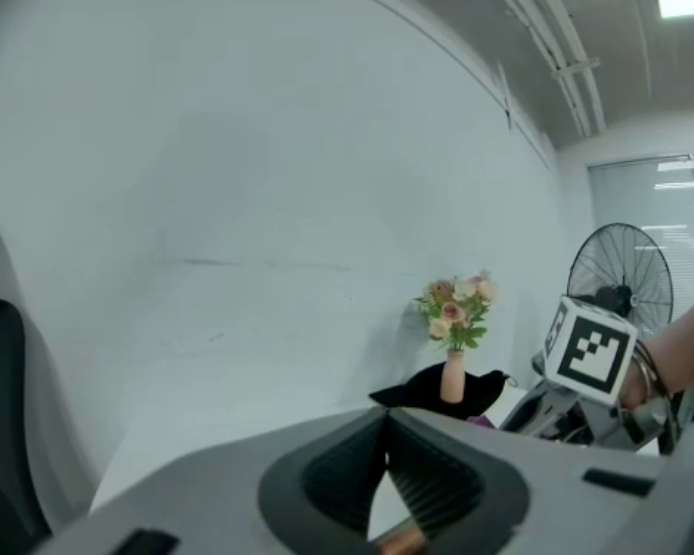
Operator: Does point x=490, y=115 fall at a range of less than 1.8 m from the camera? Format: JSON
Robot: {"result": true}
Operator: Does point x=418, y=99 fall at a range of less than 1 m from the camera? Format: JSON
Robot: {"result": true}
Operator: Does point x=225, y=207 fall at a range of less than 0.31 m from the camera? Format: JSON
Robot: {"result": false}
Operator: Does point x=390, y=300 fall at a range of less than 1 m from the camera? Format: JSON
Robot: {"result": true}
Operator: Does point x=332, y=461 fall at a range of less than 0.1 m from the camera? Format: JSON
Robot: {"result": true}
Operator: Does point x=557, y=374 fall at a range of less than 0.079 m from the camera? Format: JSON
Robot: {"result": false}
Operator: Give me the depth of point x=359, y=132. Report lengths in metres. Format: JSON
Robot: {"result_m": 0.525}
